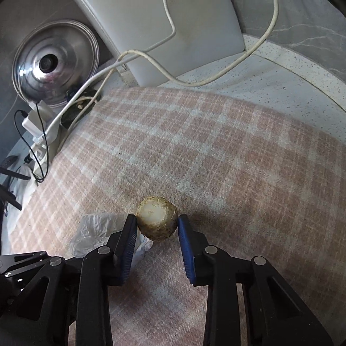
The range from the camera to the shiny steel pot lid near (54, 69) is 0.305 meters.
The camera is separated from the spot at (226, 84) by 0.237 meters.
Looking through the camera, the flat light-grey slab near (196, 40) is about 0.241 meters away.
Out of the spot at (64, 123) and the spot at (161, 169), closest to the camera is the spot at (161, 169).
The image puts the spot at (160, 110) at a depth of 0.232 meters.
Measured from the camera, the spot at (204, 132) is 0.187 meters away.
